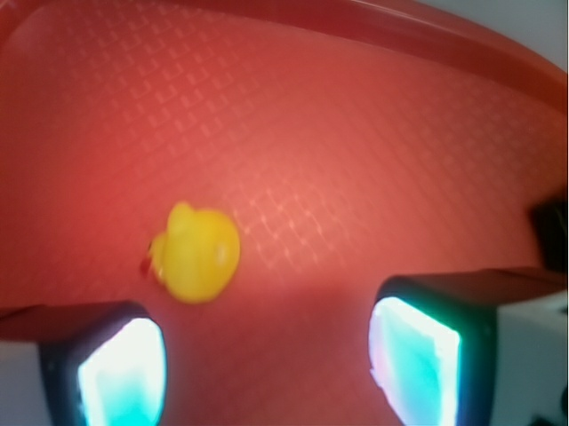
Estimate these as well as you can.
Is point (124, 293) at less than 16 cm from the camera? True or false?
True.

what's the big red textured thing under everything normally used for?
Carrying or holding items

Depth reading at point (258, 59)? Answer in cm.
13.0 cm.

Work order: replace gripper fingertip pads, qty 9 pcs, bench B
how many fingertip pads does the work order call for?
The work order calls for 9 pcs.

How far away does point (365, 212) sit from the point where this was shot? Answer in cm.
12.4 cm.

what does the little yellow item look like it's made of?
It looks like smooth plastic or rubber.

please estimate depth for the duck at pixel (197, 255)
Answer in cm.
9.4 cm.

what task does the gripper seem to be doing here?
Reaching to pick up a small toy

